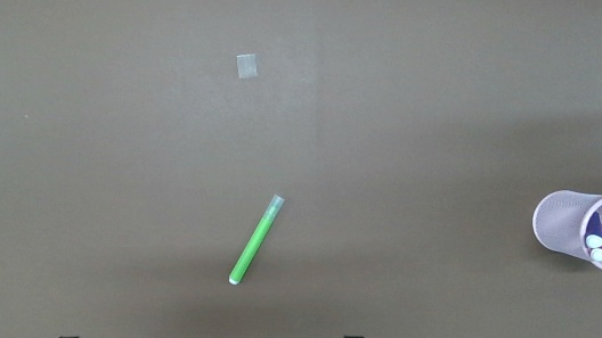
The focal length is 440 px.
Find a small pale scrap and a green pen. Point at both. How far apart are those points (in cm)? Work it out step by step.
Small pale scrap: at (245, 60), depth ~ 57.3 cm
Green pen: at (263, 227), depth ~ 57.8 cm
Difference in the image plane ~ 21.8 cm
Depth difference = 57.8 - 57.3 = 0.5 cm
Distance = sqrt(difference in the image plane**2 + depth difference**2) = sqrt(21.8**2 + 0.5**2) = 21.8 cm
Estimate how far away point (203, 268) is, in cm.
59.2
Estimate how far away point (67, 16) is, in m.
0.577
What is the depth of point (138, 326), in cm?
60.0
